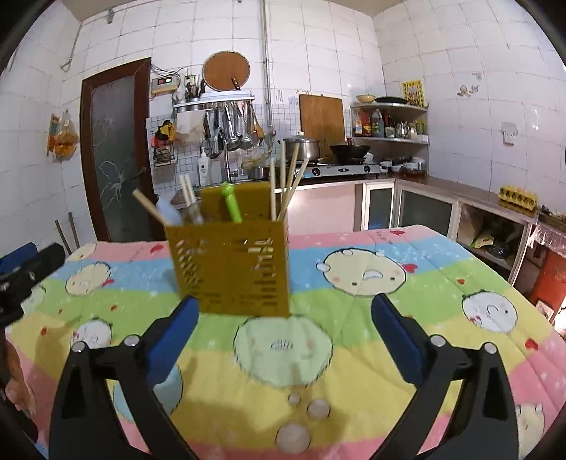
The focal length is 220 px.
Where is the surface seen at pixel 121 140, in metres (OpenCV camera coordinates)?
(-1.225, -0.696, 1.201)

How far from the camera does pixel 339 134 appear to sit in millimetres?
1775

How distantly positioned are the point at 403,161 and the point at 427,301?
195.8 cm

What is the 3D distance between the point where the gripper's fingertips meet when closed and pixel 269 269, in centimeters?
12.4

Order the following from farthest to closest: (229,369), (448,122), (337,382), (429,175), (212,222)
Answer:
(429,175) > (448,122) > (212,222) > (229,369) > (337,382)

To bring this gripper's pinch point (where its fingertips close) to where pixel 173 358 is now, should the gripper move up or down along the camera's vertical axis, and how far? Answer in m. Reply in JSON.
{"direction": "down", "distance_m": 0.018}

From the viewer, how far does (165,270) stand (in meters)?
0.384

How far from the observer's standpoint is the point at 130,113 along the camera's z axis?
45.41 inches

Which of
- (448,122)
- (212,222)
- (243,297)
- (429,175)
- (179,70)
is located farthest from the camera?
(429,175)

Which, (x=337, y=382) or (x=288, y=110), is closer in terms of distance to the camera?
(x=337, y=382)

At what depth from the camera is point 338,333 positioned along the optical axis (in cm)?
23.4

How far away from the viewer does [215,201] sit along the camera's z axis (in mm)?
308

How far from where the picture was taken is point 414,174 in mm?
1600

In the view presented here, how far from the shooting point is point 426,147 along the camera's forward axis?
1.593m

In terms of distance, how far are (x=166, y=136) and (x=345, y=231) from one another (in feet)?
4.544

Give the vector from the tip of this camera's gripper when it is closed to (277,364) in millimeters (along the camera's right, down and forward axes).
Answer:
(-8, 103, 70)

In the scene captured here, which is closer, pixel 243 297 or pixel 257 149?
pixel 243 297

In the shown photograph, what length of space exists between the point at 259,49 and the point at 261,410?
6.648ft

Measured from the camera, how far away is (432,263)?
329mm

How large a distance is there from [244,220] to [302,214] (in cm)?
102.7

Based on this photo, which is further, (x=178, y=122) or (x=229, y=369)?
(x=178, y=122)

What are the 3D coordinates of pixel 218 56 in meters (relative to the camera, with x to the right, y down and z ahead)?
(-0.505, -1.347, 1.213)

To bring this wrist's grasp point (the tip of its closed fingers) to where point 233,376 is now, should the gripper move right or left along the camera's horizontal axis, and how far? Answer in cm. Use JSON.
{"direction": "left", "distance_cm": 5.3}

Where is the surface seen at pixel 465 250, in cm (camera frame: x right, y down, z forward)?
(36.8, 3.7, 32.7)

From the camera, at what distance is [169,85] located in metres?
1.157

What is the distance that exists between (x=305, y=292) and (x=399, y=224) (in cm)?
148.4

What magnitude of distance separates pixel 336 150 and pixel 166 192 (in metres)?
1.318
